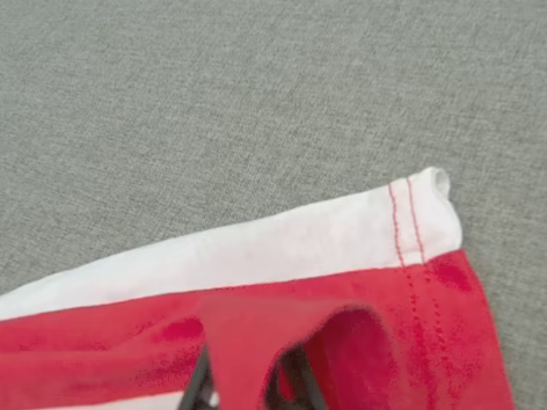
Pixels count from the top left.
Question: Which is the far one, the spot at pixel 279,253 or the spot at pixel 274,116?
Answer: The spot at pixel 274,116.

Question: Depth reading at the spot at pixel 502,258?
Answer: Around 0.147 m.

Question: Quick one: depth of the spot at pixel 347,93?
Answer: Around 0.196 m.

